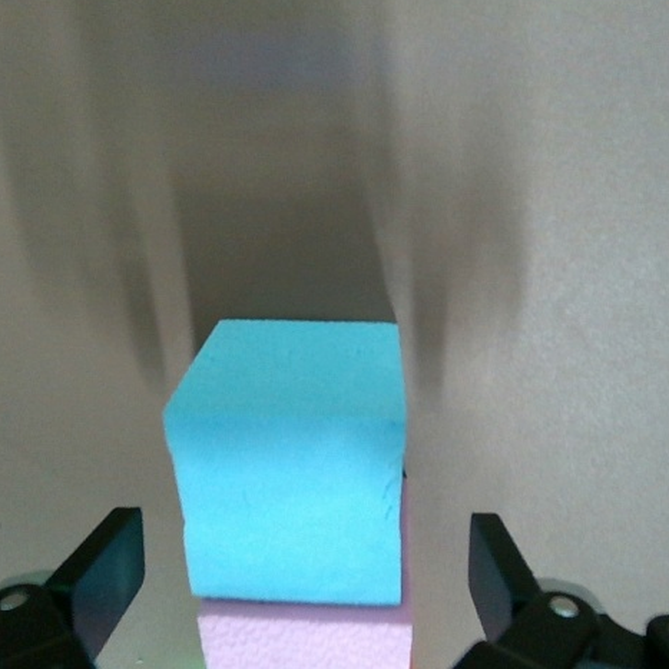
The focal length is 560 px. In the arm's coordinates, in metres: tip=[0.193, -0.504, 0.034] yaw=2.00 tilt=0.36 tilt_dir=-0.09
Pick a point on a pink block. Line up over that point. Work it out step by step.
Pink block: at (304, 642)
Going straight down, the gripper lands at: (307, 541)
Error right in the image ~ 0.003 m
Error up in the image ~ -0.017 m
Image right, in the arm's axes = (cos(yaw), sin(yaw)) = (cos(2.00), sin(2.00)) = (-0.416, 0.909)
Image up, in the arm's axes = (-sin(yaw), cos(yaw)) = (-0.909, -0.416)
Move = error right * image right + error up * image up = 0.003 * (-0.416, 0.909) + (-0.017) * (-0.909, -0.416) = (0.014, 0.010) m
Goal = tip + move = (0.193, -0.504) + (0.014, 0.010) = (0.207, -0.494) m
Distance to move = sqrt(0.014**2 + 0.010**2) = 0.017 m
Lined up already (within 0.02 m)? 0.017 < 0.02, so yes
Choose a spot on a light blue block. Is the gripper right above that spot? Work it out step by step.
Light blue block: at (291, 461)
Going straight down, the gripper lands at: (307, 541)
Error right in the image ~ 0.002 m
Error up in the image ~ 0.040 m
Image right, in the arm's axes = (cos(yaw), sin(yaw)) = (cos(2.00), sin(2.00)) = (-0.416, 0.909)
Image up, in the arm's axes = (-sin(yaw), cos(yaw)) = (-0.909, -0.416)
Move = error right * image right + error up * image up = 0.002 * (-0.416, 0.909) + 0.040 * (-0.909, -0.416) = (-0.037, -0.015) m
Goal = tip + move = (0.193, -0.504) + (-0.037, -0.015) = (0.156, -0.519) m
Distance to move = sqrt((-0.037)**2 + (-0.015)**2) = 0.040 m
Lined up (within 0.02 m)? 0.040 >= 0.02, so no
